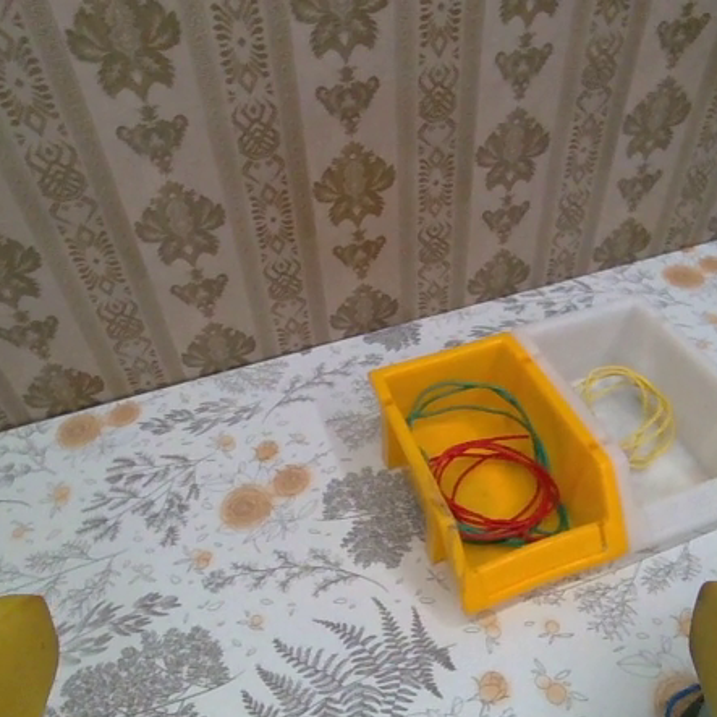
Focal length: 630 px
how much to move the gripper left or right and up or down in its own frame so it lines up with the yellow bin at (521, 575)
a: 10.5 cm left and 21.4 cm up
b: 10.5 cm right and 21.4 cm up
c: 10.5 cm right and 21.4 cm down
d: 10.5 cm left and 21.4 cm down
c
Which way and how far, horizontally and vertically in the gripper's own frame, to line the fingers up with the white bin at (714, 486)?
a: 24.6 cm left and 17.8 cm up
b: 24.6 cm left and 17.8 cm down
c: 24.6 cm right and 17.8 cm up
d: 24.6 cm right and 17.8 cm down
d
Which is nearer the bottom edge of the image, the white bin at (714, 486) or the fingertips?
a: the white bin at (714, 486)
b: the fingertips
b
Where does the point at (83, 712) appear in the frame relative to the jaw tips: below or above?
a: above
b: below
b
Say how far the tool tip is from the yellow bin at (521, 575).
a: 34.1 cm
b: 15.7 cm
a
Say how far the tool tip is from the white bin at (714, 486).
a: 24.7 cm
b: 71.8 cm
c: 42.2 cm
c
